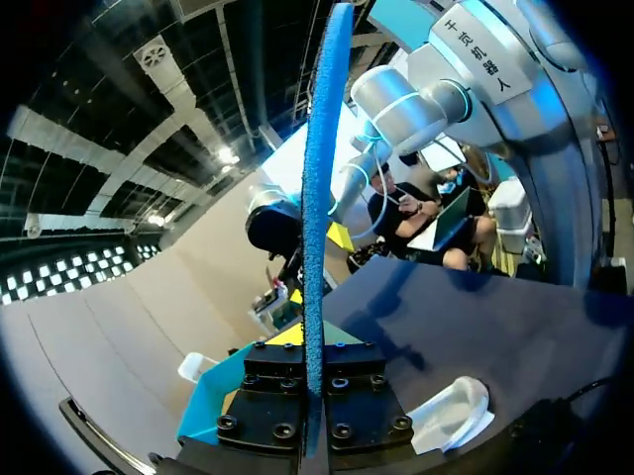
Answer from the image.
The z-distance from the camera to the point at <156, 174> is 3.98 m.
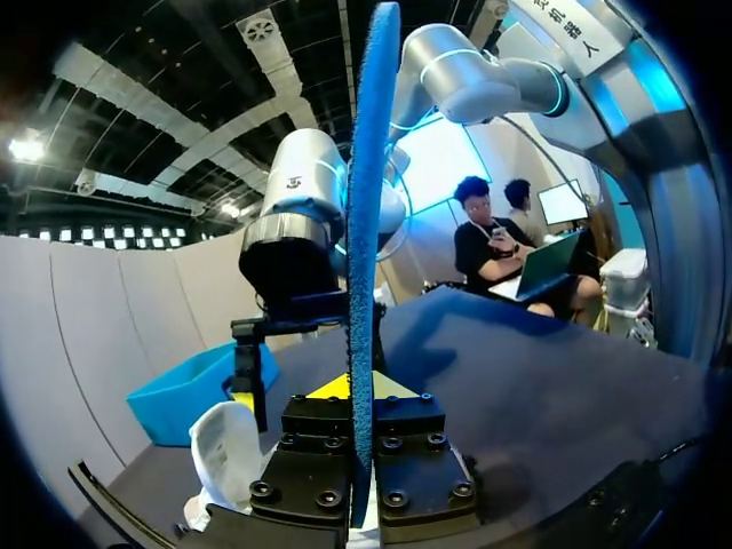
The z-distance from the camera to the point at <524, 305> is 0.83 m.
